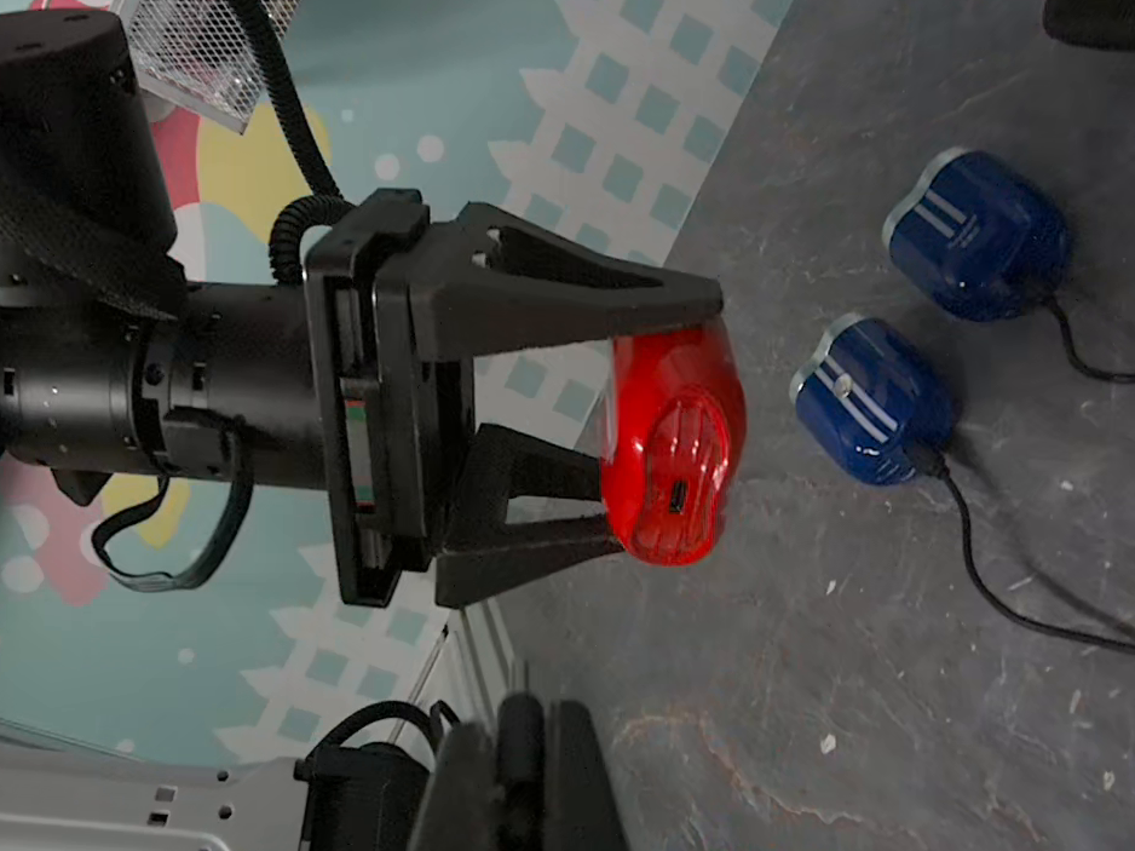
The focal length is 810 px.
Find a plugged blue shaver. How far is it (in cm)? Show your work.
Location: (974, 236)
Opposite edges: (913, 187), (1046, 293)
Span in pixels = √((1046 - 913)² + (293 - 187)²) = 170 px
Physical span ≈ 6.7 cm
Distance = focal length · physical span / span in pixels = 810 · 6.7 / 170 = 31.9 cm
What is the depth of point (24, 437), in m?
0.235
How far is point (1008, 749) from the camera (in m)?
0.265
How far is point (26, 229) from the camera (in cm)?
19.9
